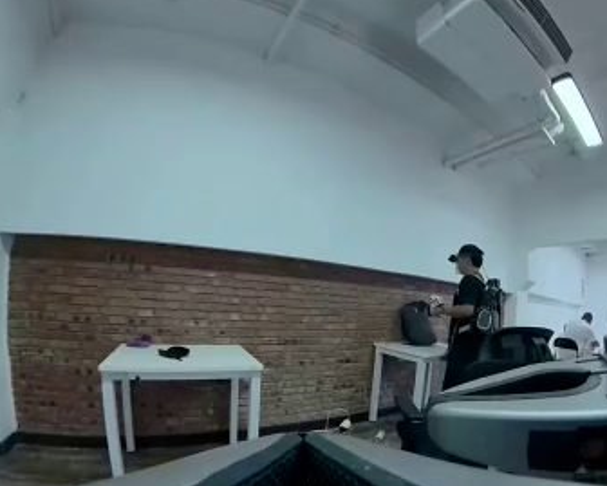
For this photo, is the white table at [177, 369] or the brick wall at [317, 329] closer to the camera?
the white table
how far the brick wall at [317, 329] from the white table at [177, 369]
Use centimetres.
125 centimetres
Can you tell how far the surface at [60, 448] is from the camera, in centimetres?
113 centimetres
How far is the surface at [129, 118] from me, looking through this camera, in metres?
1.66 metres
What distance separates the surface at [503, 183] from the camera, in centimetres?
381 centimetres
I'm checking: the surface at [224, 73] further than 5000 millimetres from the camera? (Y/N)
N
